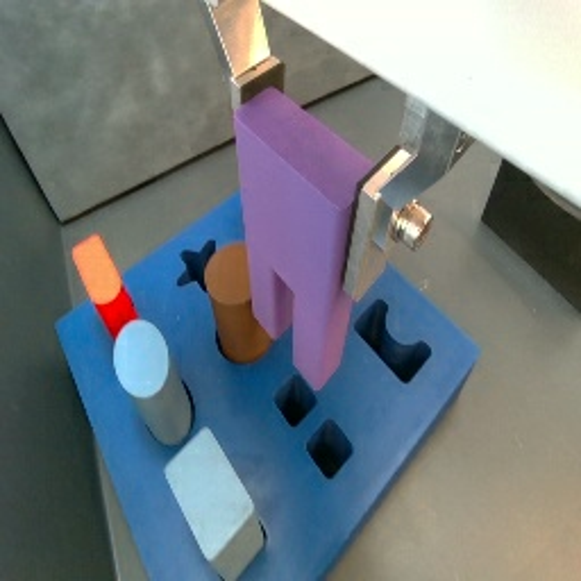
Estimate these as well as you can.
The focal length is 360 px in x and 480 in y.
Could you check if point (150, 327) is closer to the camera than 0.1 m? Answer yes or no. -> No.
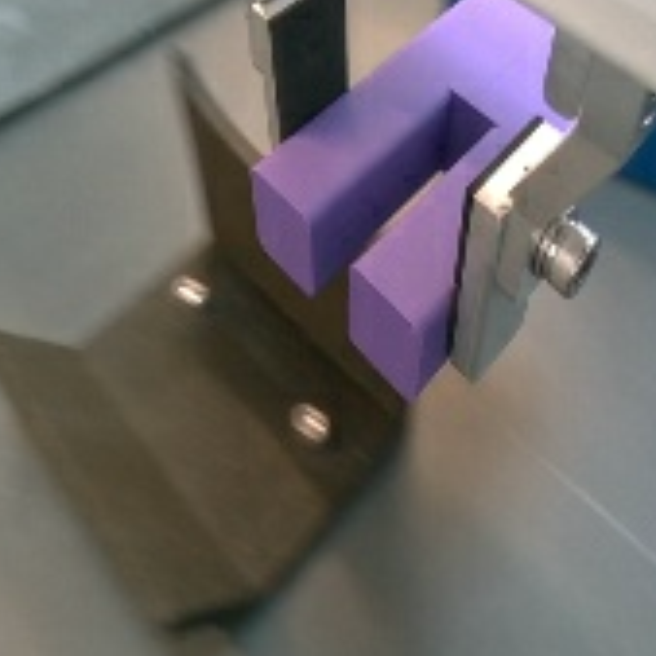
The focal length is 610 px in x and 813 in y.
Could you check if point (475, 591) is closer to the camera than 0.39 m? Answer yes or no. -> Yes.
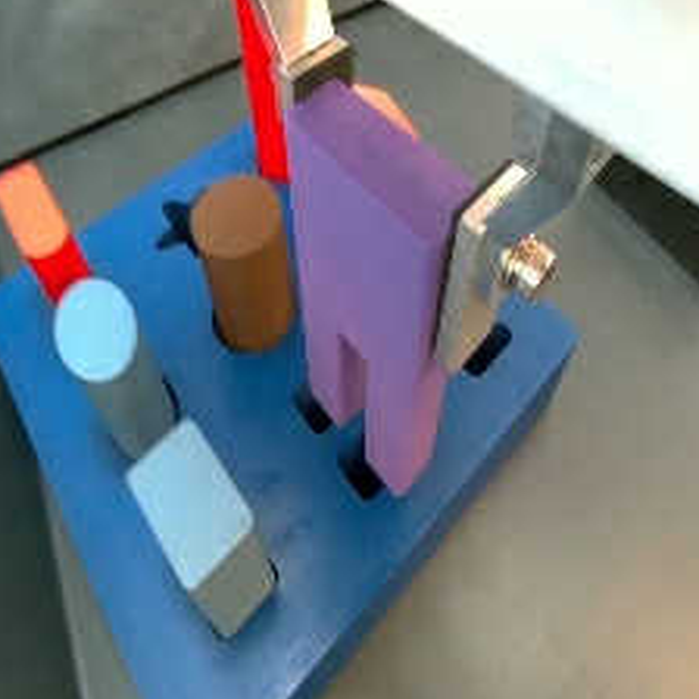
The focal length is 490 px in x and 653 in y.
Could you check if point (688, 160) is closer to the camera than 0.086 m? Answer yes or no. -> Yes.
